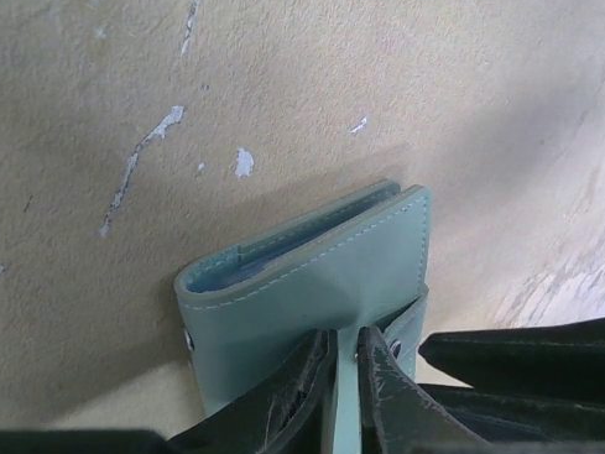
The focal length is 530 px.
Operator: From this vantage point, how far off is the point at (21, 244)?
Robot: about 10.3cm
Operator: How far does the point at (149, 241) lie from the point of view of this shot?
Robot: about 12.0cm
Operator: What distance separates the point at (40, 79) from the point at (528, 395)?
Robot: about 14.0cm
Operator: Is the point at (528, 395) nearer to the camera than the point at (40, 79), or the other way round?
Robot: the point at (40, 79)
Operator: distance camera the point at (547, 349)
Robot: about 13.3cm
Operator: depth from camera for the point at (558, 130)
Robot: about 22.9cm
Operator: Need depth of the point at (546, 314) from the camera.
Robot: about 34.6cm
